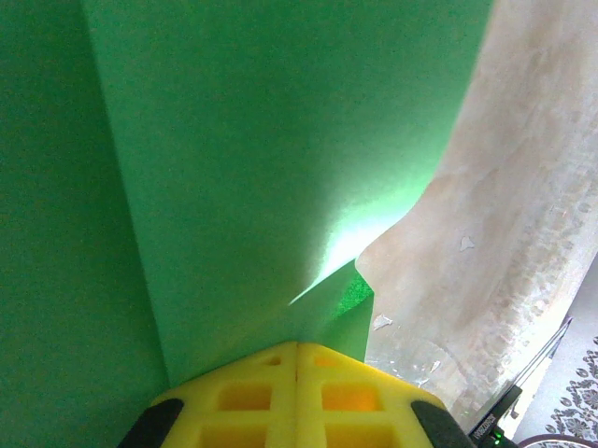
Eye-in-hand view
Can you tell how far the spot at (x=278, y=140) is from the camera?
The spot at (x=278, y=140) sits about 63 millimetres away.

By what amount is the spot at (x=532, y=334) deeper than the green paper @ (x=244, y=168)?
298 millimetres behind.

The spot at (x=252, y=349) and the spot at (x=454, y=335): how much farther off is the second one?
The spot at (x=454, y=335) sits 102 millimetres further back.

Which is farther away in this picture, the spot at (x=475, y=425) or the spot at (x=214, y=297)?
The spot at (x=475, y=425) is further away.

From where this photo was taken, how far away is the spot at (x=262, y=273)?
The depth is 73 millimetres.

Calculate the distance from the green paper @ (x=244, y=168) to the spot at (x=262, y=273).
~23 millimetres

